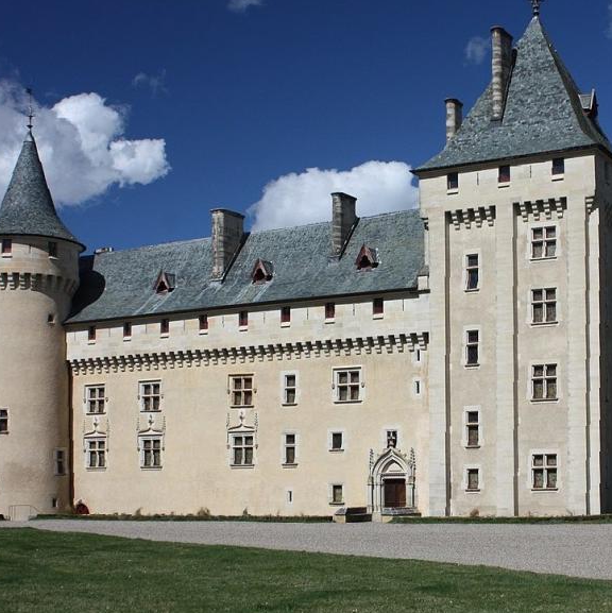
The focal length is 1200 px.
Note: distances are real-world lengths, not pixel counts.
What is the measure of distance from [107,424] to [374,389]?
1240cm

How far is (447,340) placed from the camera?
4113 cm

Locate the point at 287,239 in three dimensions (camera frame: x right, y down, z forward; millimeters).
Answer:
(-757, -2726, 48809)

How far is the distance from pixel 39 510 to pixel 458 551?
87.1ft

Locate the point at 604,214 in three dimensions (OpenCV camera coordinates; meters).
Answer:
(9.94, -3.08, 40.05)

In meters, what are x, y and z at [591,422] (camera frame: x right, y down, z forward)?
(9.09, 3.69, 38.26)

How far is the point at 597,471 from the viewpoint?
37975 millimetres

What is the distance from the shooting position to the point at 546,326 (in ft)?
130

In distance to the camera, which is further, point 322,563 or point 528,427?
point 528,427

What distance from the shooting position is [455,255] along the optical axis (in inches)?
1634

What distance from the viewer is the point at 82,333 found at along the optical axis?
5040 cm

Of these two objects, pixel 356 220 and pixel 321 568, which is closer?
pixel 321 568

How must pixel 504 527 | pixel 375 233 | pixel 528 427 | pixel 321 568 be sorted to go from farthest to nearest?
pixel 375 233 > pixel 528 427 > pixel 504 527 > pixel 321 568

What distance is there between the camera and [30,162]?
51602 millimetres

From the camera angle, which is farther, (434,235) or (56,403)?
(56,403)

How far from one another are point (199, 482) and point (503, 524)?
1559 centimetres

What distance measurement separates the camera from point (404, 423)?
42.6 meters

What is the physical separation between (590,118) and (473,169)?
488 cm

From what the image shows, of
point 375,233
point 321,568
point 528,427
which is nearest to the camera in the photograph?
point 321,568

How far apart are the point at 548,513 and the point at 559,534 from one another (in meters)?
8.93

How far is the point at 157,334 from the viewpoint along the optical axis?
48.7m

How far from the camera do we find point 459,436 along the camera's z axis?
4057 centimetres

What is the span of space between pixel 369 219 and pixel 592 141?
11062 mm
